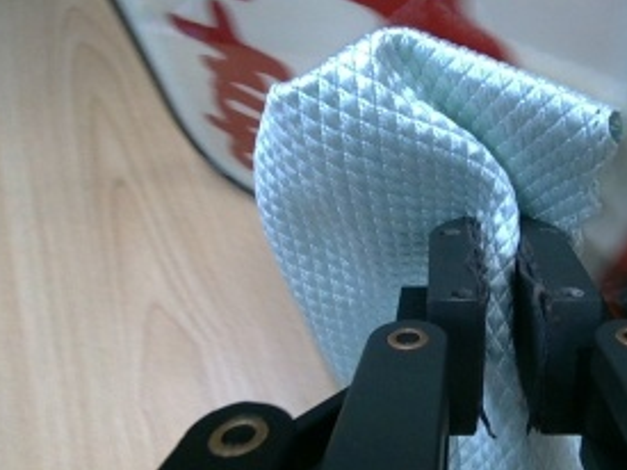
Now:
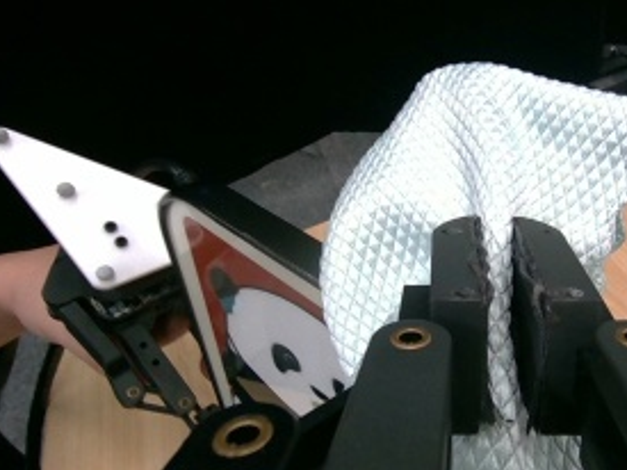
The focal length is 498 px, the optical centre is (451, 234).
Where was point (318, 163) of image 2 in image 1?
out of view
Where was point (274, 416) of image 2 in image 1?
on the gripper
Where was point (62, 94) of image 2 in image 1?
out of view
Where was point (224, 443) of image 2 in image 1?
on the gripper
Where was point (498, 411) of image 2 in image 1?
moved
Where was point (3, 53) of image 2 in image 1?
out of view
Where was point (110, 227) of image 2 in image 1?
out of view
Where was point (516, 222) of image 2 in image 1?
moved
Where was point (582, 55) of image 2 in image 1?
out of view
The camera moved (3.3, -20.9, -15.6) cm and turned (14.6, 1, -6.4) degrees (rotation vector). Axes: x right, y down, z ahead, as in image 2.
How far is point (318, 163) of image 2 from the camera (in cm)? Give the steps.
Match in image 1: out of view, so can't triangulate
Depth by eye ≈ 142.1 cm
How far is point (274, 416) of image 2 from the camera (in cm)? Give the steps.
Match in image 1: it moves with the camera, so can't triangulate
Depth by eye ≈ 5.8 cm
